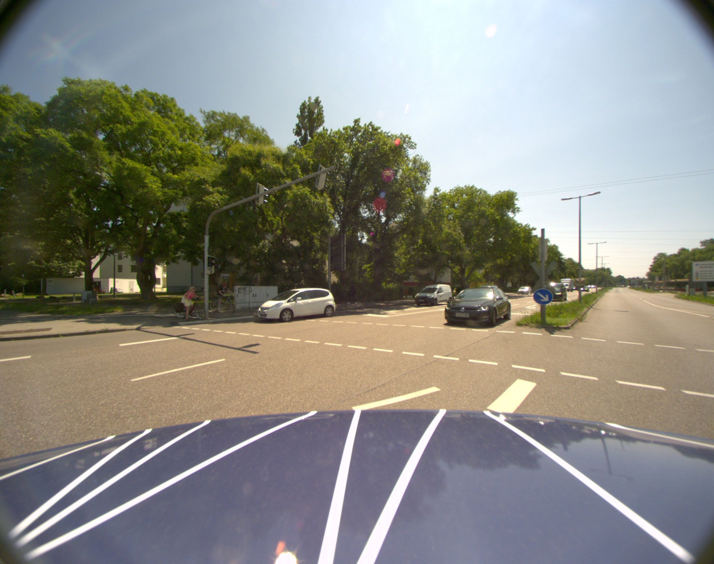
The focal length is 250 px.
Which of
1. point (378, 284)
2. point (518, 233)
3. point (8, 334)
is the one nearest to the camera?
point (8, 334)

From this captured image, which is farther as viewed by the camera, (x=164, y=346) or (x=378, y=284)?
(x=378, y=284)

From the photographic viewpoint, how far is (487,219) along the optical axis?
38518 millimetres

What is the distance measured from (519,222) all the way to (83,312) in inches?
2138

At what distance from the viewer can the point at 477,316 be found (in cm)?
953

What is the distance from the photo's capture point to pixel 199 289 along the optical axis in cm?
4179

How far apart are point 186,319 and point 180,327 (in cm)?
87

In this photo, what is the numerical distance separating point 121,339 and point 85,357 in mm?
2599

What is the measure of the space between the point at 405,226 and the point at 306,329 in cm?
1996

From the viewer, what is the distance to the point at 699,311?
1601 centimetres

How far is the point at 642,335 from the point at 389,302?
16.6 meters

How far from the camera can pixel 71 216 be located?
22.3m

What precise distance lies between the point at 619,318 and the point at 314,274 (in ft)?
61.7

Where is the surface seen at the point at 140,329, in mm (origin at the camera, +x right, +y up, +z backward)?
(-8938, -1818, -10257)

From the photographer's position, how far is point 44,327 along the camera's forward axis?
10505 millimetres

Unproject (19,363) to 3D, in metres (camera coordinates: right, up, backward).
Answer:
(-7.76, -1.80, -5.73)

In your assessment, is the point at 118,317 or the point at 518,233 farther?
the point at 518,233

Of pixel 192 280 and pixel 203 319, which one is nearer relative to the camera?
pixel 203 319

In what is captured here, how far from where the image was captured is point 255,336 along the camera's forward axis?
8550mm

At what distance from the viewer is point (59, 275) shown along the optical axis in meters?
44.5

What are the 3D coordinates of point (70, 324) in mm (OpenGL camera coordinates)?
(-12695, -1757, -11055)

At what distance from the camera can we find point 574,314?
11883mm

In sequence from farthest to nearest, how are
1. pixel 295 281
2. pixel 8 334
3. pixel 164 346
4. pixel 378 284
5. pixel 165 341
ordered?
1. pixel 378 284
2. pixel 295 281
3. pixel 8 334
4. pixel 165 341
5. pixel 164 346
